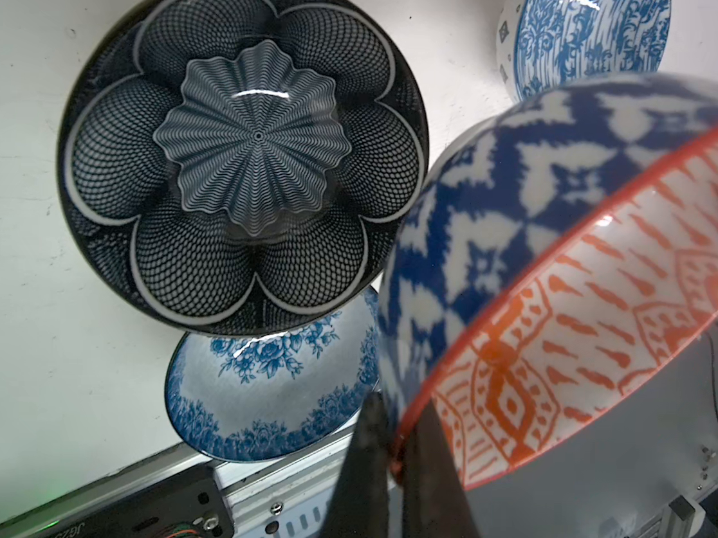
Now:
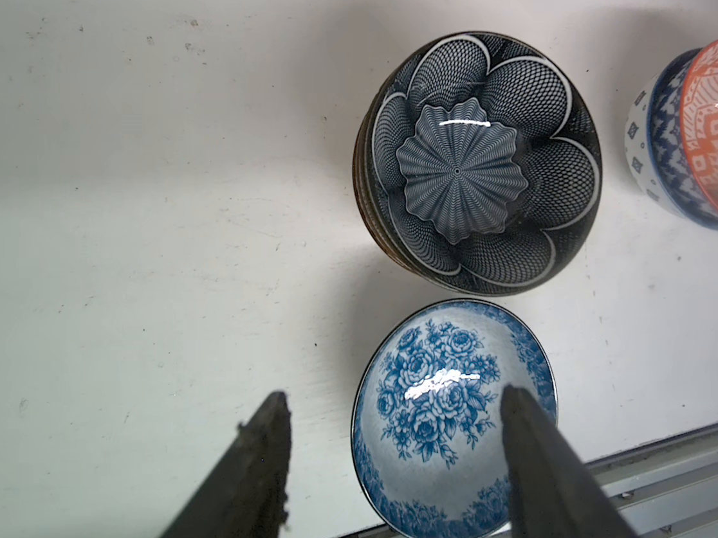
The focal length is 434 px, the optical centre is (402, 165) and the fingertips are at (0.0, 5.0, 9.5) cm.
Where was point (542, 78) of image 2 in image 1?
[354, 30]
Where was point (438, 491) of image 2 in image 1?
[281, 403]
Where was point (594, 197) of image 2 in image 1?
[416, 192]
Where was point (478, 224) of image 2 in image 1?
[290, 198]
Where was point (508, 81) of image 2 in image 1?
[310, 26]
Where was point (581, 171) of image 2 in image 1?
[406, 155]
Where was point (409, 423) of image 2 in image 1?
[252, 349]
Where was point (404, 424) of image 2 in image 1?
[246, 351]
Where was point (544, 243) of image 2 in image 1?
[358, 239]
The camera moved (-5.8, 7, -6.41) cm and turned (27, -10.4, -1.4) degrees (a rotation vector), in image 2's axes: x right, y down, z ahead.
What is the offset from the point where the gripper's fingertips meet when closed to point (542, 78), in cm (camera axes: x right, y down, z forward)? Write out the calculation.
In image 1: (354, 30)
Lens distortion: small
With the camera's turn undone = (354, 30) rotated by (-27, 10.4, 1.4) degrees = (435, 240)
Disparity in y = 240 − 78 = 162 px
Pixels from centre = 240 − 165 = 75 px
Depth = (focal length × move down − pixels from centre × move ahead) ÷ disparity = (434 × 7 − 75 × (-6.41)) ÷ 162 = (3038 − (-480.75)) ÷ 162 = 3518.75 ÷ 162 = 21.7 cm
Right of the camera ≈ 7.0 cm
Down from the camera ≈ -4.1 cm
Offset = (right, down, depth) − fingertips = (7.0, -4.1, 21.7) − (0.0, 5.0, 9.5) = (7.0, -9.1, 12.2) cm
Between the fingers? no
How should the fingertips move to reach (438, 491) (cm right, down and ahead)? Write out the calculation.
In image 1: (281, 403)
Lens distortion: small
With the camera's turn undone = (281, 403) rotated by (-27, 10.4, 1.4) degrees = (311, 771)
Disparity in y = 771 − 491 = 280 px
Pixels from centre = 771 − 165 = 606 px
Depth = (focal length × move down − pixels from centre × move ahead) ÷ disparity = (434 × 7 − 606 × (-6.41)) ÷ 280 = (3038 − (-3884.46)) ÷ 280 = 6922.46 ÷ 280 = 24.7 cm
Right of the camera ≈ 2.1 cm
Down from the camera ≈ 17.4 cm
Offset = (right, down, depth) − fingertips = (2.1, 17.4, 24.7) − (0.0, 5.0, 9.5) = (2.1, 12.4, 15.2) cm
Between the fingers? no
